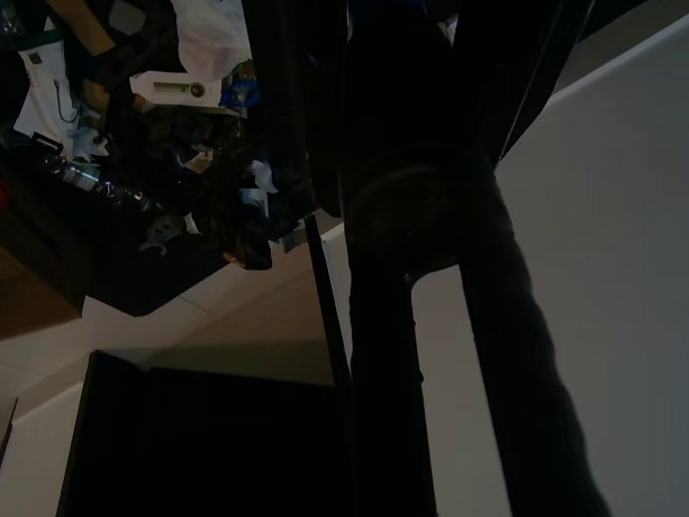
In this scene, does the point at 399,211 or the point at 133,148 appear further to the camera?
the point at 133,148

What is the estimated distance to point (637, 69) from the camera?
684mm

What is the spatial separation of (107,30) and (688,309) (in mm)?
775

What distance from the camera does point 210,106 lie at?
66.4 centimetres

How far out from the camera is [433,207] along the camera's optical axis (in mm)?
62

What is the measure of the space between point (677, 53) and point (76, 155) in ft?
2.96

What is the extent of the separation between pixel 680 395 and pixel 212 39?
66.2 cm

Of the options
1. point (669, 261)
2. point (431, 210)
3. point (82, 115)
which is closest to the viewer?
point (431, 210)

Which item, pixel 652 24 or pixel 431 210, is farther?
pixel 652 24

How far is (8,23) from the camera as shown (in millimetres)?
541

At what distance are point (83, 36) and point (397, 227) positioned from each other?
0.69 m

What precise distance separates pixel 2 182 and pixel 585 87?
2.995 feet

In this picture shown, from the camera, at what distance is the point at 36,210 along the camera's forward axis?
72.8 centimetres

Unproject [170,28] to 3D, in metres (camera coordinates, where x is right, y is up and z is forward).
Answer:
(-0.230, 0.304, 0.599)

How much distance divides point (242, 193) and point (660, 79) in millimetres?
672

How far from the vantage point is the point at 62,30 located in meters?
0.58

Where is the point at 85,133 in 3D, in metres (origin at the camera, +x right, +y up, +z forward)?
(-0.381, 0.185, 0.668)

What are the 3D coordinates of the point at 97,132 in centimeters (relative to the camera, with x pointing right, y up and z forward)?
(-37.0, 18.9, 67.7)

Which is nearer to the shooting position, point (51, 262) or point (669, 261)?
point (669, 261)

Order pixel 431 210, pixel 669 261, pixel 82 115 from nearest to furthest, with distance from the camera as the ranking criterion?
1. pixel 431 210
2. pixel 669 261
3. pixel 82 115

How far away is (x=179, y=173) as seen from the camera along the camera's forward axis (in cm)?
73.2

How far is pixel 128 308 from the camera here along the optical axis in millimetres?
1011

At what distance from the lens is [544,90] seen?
70mm
